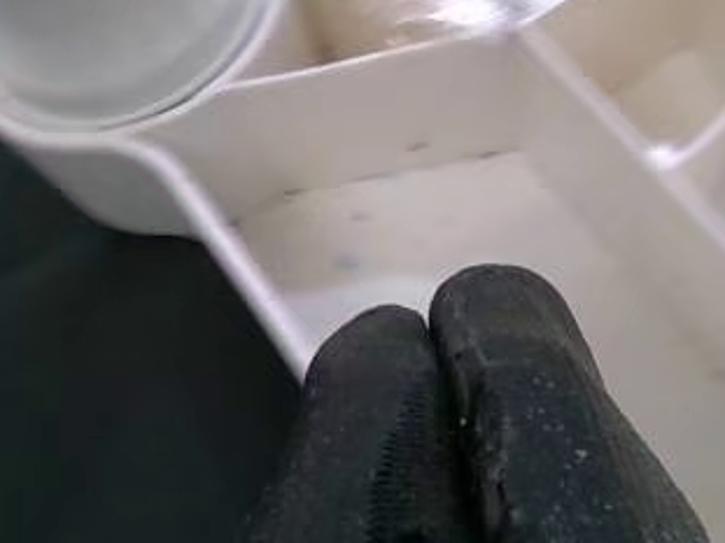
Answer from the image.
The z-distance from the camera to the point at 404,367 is 8 cm.
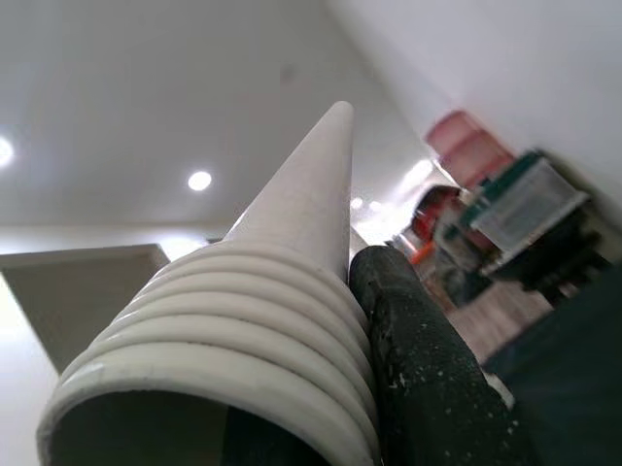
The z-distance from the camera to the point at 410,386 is 7 cm.
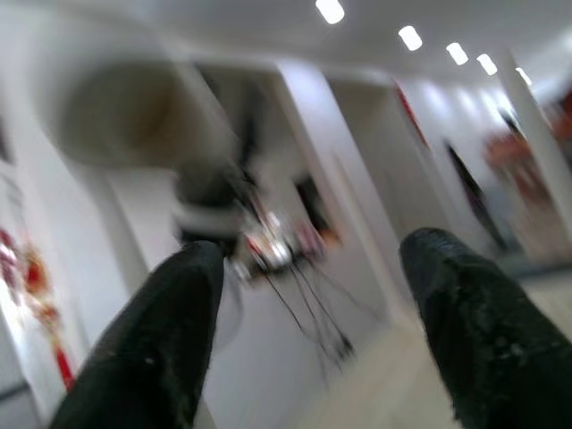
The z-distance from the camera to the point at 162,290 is 7 cm.
